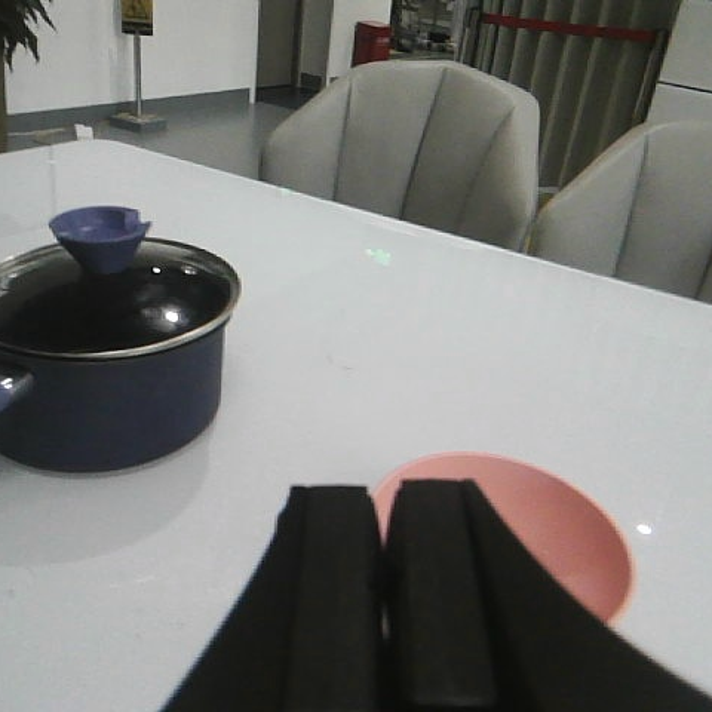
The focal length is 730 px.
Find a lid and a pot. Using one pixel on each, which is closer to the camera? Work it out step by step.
Lid: pixel (168, 273), depth: about 53.3 cm
Pot: pixel (46, 399), depth: about 40.9 cm
Compare the depths: 40.9 < 53.3
Answer: pot
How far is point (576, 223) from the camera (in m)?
1.082
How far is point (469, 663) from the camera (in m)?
0.077
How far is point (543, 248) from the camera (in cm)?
108.4
